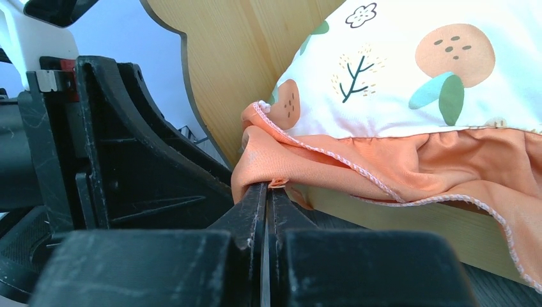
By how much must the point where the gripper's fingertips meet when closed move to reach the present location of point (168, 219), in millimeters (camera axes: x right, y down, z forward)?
(-53, 19, 0)

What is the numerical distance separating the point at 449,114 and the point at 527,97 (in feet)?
0.10

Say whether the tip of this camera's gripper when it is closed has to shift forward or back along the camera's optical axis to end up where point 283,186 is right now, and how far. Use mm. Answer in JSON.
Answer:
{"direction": "back", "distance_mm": 26}

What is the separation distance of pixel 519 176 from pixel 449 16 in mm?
87

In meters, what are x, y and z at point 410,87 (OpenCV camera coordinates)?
(0.074, -0.035, 0.147)

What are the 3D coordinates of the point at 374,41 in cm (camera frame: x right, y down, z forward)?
(6.2, -6.9, 16.7)

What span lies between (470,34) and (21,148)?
0.732ft

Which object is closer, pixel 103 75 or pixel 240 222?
pixel 240 222

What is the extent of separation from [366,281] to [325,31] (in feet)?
0.68

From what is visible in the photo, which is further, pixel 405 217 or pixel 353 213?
pixel 353 213

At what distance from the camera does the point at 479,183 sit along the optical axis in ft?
0.41

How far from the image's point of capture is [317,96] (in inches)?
7.24

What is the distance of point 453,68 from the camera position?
13.9 cm

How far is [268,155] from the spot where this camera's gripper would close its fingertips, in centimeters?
2.4

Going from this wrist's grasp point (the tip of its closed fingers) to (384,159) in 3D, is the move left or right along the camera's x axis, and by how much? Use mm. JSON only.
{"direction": "right", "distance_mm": 64}

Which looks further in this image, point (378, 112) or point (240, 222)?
point (378, 112)

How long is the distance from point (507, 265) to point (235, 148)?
0.19 m

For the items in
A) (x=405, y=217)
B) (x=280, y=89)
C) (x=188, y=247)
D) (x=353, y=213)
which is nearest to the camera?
(x=188, y=247)

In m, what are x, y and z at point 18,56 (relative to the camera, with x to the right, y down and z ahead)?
(-0.103, -0.040, 0.111)

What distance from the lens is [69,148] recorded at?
0.416 feet

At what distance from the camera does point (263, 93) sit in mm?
252

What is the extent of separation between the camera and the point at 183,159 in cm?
15.1

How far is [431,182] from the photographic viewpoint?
0.13 m

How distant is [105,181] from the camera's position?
12.9 cm

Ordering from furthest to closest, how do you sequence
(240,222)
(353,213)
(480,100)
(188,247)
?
(353,213) → (480,100) → (240,222) → (188,247)

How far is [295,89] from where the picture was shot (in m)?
0.20

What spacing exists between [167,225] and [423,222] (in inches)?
5.49
